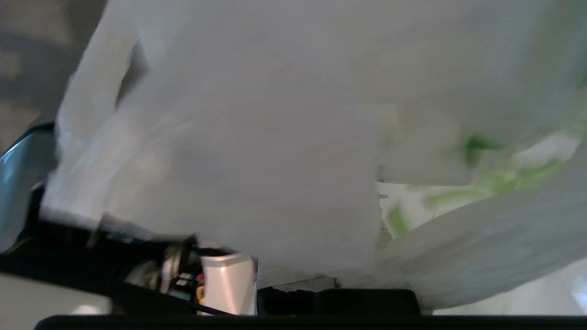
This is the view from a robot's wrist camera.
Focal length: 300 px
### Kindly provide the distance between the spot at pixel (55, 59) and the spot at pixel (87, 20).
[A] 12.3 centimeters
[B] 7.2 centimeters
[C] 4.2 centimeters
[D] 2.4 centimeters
A

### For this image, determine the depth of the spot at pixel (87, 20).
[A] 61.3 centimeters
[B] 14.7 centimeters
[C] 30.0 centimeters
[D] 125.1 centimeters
A

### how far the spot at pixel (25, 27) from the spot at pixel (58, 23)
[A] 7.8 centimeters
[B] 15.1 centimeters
A

